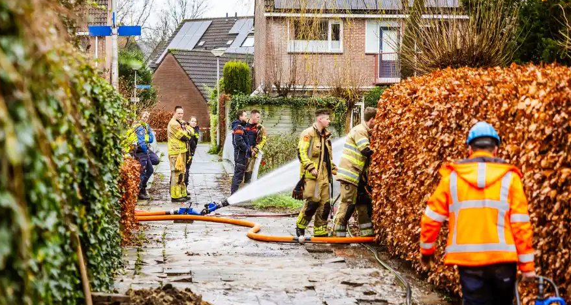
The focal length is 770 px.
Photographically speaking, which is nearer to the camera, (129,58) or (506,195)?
(506,195)

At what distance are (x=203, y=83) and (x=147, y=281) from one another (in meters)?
40.9

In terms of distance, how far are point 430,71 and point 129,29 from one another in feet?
17.7

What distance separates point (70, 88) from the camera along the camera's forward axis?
435 centimetres

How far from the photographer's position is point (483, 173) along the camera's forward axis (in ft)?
17.9

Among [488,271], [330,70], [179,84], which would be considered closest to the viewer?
[488,271]

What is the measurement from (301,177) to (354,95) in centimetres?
1354

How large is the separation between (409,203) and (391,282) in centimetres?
104

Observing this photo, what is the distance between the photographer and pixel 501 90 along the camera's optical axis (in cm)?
703

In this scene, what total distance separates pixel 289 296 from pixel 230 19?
50.4 meters

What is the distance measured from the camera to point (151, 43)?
6626cm

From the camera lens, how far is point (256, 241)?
39.2ft

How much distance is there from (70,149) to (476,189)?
9.16 ft

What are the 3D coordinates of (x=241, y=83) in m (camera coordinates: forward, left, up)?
(32.09, 1.84, 2.84)

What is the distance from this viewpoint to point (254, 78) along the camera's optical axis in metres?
39.0

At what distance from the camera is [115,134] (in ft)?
25.3

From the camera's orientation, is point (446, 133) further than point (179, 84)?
No

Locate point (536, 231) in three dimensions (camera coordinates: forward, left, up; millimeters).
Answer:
(6253, -1993, -628)

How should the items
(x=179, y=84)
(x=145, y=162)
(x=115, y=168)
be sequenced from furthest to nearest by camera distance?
(x=179, y=84) > (x=145, y=162) > (x=115, y=168)

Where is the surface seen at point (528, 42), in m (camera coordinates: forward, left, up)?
(15.97, -4.93, 2.22)

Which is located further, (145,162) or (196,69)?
(196,69)

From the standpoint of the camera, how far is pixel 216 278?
29.3ft

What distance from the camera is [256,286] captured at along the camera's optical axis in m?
8.61
